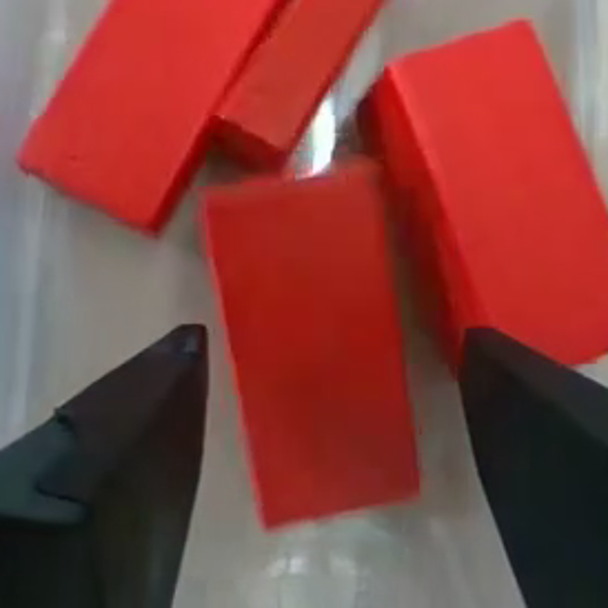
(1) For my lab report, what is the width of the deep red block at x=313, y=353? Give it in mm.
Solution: 29 mm.
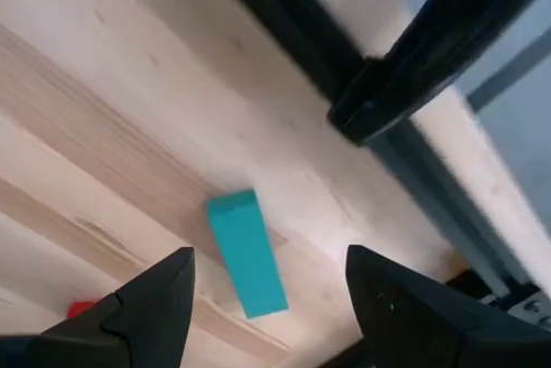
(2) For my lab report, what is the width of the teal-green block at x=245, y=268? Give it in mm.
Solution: 25 mm.
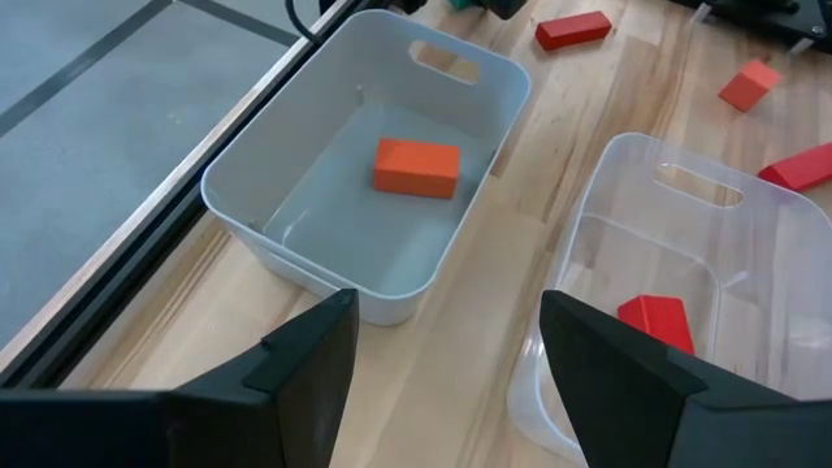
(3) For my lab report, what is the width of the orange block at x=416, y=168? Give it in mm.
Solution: 40 mm.
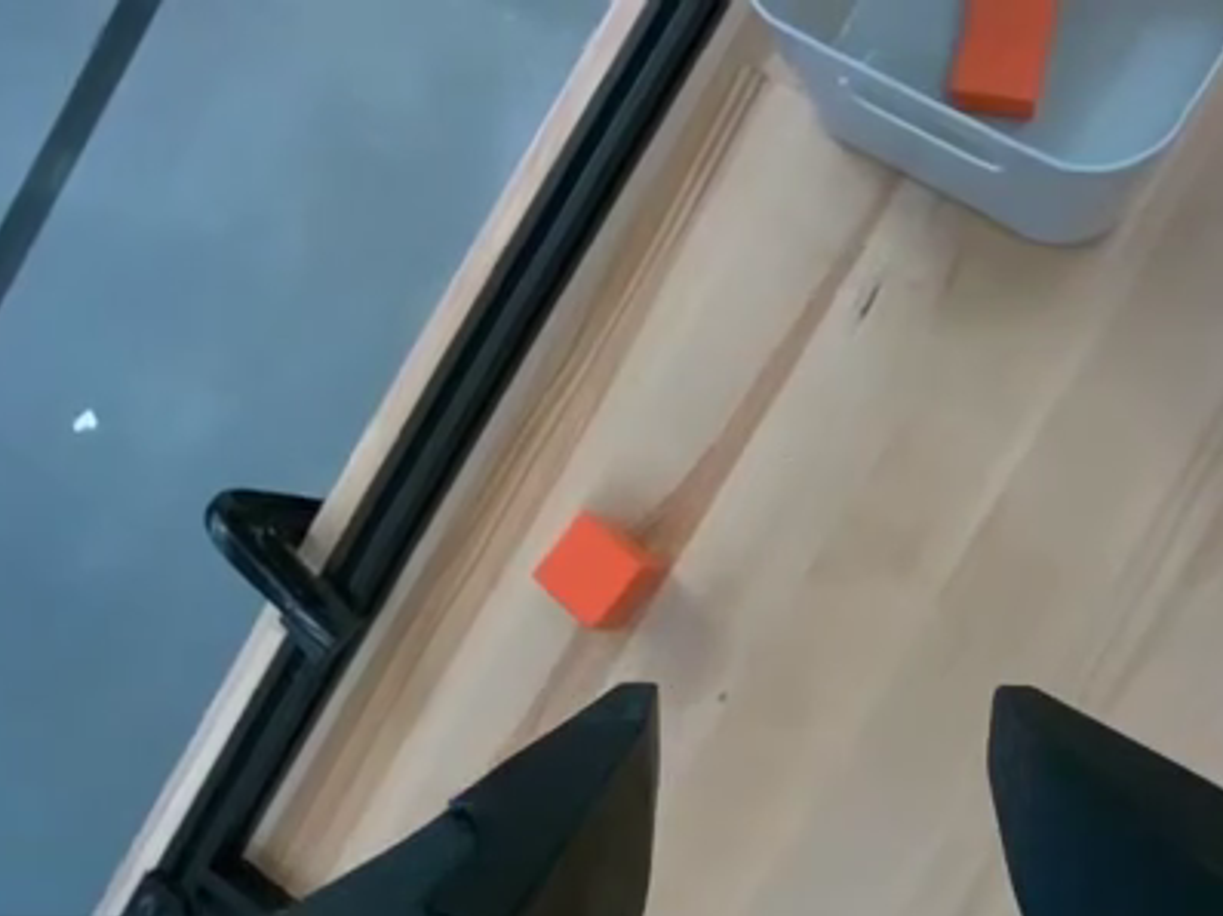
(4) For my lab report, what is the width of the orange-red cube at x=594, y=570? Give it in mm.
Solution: 38 mm.
